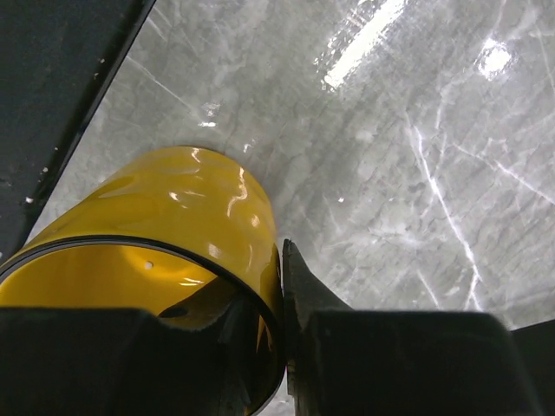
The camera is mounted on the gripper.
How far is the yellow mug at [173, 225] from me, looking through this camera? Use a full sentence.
The camera's distance to the yellow mug at [173, 225] comes out to 3.5 in.
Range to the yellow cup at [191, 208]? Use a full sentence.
The distance between the lens and the yellow cup at [191, 208] is 4.0 in.
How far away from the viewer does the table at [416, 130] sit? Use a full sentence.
In this image, the depth of the table at [416, 130] is roughly 6.3 in.
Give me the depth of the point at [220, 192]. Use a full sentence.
The distance between the lens and the point at [220, 192] is 4.7 in.
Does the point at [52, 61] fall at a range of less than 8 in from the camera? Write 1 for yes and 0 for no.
1
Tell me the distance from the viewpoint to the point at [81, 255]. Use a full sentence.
Along the camera's viewing axis, the point at [81, 255] is 5.1 in out.
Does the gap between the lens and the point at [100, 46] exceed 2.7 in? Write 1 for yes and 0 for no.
1
